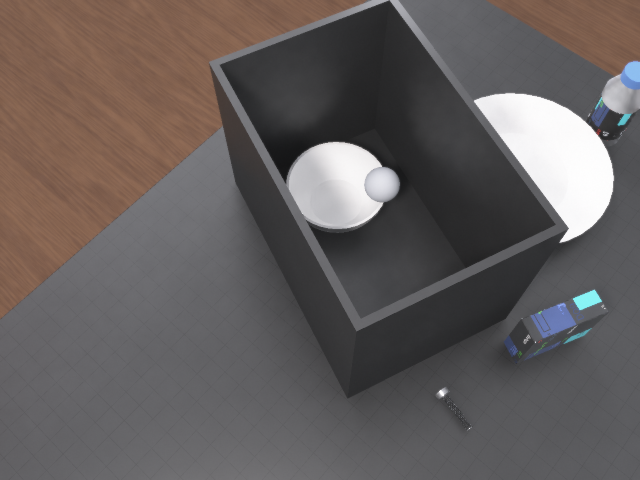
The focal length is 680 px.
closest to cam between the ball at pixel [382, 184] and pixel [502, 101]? The ball at pixel [382, 184]
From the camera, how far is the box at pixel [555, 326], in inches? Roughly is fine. 27 inches
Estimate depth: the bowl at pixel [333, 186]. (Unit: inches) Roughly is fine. 33 inches
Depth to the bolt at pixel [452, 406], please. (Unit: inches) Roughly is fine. 28 inches
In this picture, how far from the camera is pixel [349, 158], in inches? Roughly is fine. 32 inches
